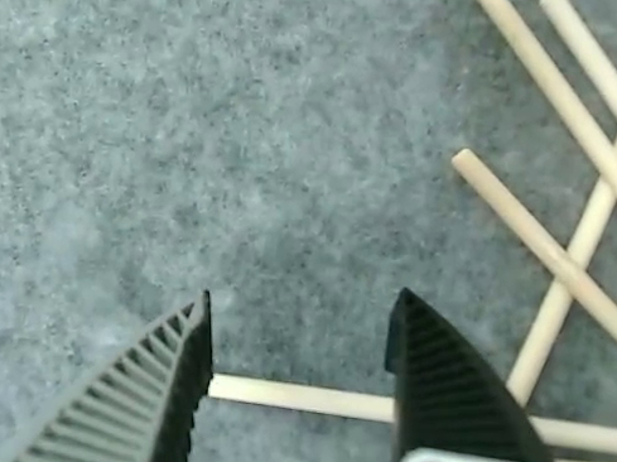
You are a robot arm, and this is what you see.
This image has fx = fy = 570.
Are the camera and the crosswise chopstick located at (295, 395) separated by more than 10 centimeters? Return a boolean.
True
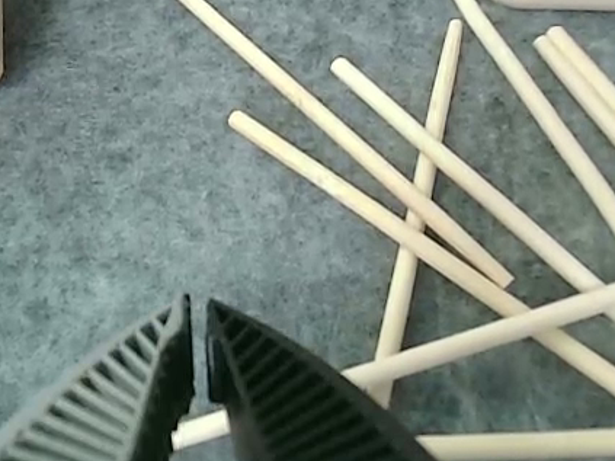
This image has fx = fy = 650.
Are the camera and the chopsticks located at (410, 202) separated by more than 30 centimeters? Return a boolean.
False
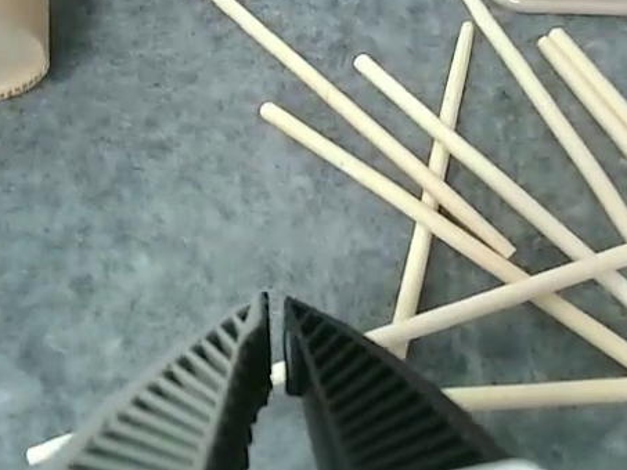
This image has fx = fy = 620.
Are the camera and the chopstick located at (547, 281) separated by more than 40 centimeters? Return a boolean.
False
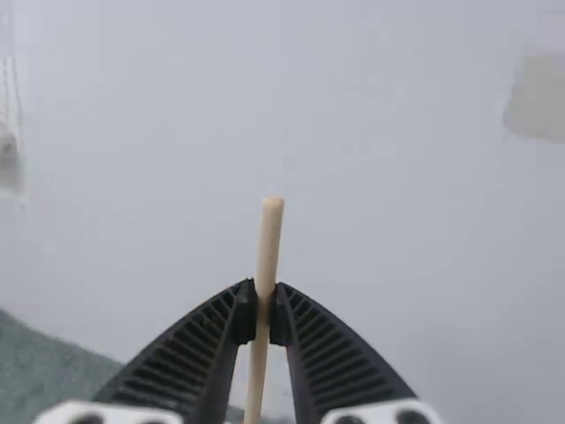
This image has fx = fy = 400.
Are the camera and point (233, 200) separated by more than 20 centimeters? Return a boolean.
True
